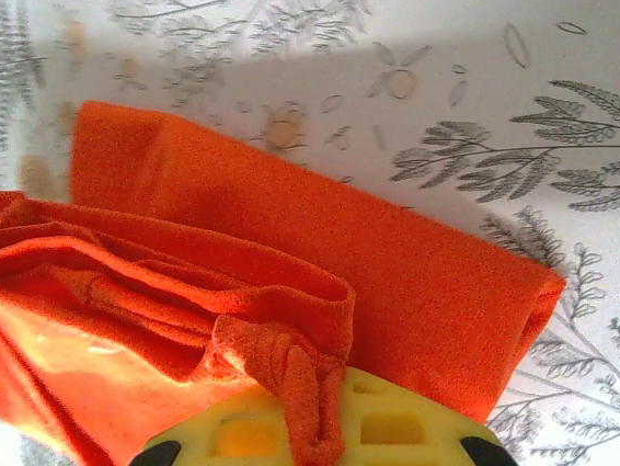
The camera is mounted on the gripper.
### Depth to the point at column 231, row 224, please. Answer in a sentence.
In camera coordinates, the point at column 231, row 224 has a depth of 15.3 centimetres.

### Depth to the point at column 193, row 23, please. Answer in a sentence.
In camera coordinates, the point at column 193, row 23 has a depth of 17.5 centimetres.

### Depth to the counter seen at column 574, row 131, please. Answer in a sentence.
In camera coordinates, the counter seen at column 574, row 131 has a depth of 11.7 centimetres.

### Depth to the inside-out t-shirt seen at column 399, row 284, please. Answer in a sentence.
In camera coordinates, the inside-out t-shirt seen at column 399, row 284 has a depth of 12.8 centimetres.

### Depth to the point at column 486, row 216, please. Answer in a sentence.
In camera coordinates, the point at column 486, row 216 has a depth of 13.4 centimetres.

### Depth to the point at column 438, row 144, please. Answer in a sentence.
In camera coordinates, the point at column 438, row 144 has a depth of 13.6 centimetres.

